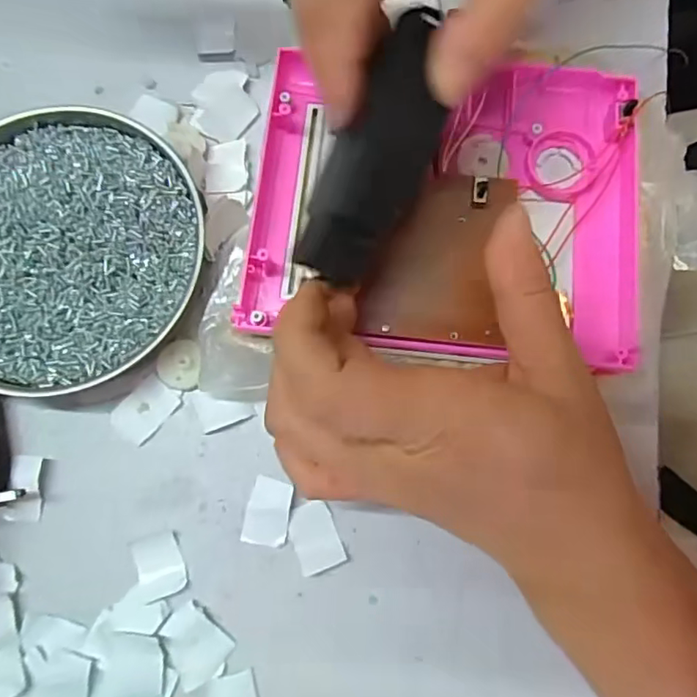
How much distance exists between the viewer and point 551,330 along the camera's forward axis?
0.569 feet

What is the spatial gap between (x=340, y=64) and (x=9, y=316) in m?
0.196

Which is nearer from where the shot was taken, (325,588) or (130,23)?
(325,588)

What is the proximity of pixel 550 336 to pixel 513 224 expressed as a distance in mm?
37

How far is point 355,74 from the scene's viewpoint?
0.562ft

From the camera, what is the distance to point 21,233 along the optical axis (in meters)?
0.261

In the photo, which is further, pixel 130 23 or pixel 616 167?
pixel 130 23

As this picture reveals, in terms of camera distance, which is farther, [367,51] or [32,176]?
[32,176]

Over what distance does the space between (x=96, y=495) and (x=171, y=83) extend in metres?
0.213

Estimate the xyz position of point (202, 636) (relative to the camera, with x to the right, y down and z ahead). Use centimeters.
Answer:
(-6.2, 12.3, 24.7)

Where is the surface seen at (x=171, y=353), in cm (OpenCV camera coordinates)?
(-8.4, 0.2, 26.5)

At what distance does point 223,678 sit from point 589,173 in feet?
0.880

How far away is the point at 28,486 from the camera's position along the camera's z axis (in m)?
0.256

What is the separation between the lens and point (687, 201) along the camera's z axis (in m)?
0.232

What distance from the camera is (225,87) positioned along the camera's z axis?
0.923 ft

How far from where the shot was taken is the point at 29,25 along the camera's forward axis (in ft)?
0.984

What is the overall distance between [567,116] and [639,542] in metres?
0.181

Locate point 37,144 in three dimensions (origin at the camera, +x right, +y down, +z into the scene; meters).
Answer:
(-0.152, -0.101, 0.267)

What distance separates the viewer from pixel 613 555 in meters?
0.174

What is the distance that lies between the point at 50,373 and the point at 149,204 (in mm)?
90

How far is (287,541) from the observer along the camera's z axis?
0.253 meters

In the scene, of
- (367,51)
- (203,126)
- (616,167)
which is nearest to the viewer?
(367,51)

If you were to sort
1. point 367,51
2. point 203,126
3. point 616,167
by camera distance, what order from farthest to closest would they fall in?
point 203,126, point 616,167, point 367,51
